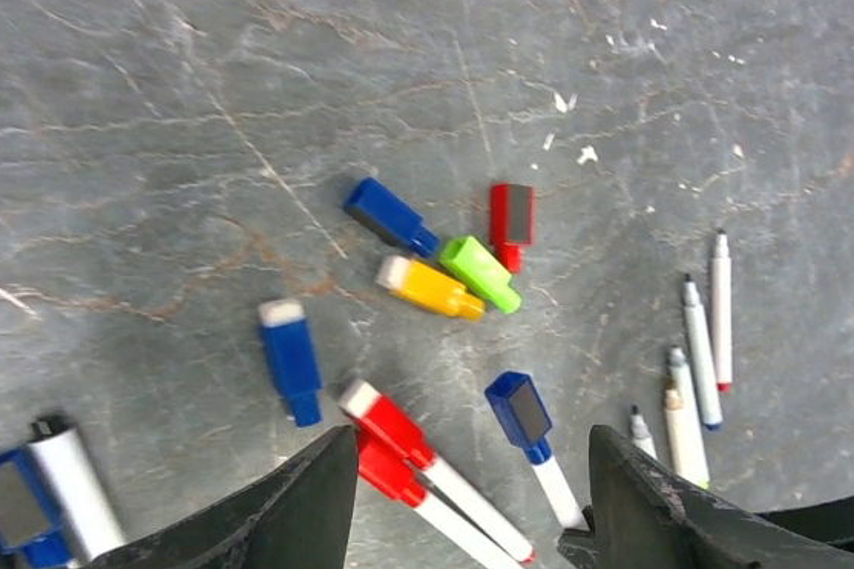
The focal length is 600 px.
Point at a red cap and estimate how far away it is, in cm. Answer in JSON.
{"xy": [384, 470], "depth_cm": 20.7}
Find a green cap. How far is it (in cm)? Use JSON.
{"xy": [465, 255], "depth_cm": 21.5}
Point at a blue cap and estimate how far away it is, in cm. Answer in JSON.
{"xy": [373, 204], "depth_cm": 19.4}
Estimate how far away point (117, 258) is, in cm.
16.7
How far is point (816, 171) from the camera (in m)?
0.365
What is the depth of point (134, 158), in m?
0.166
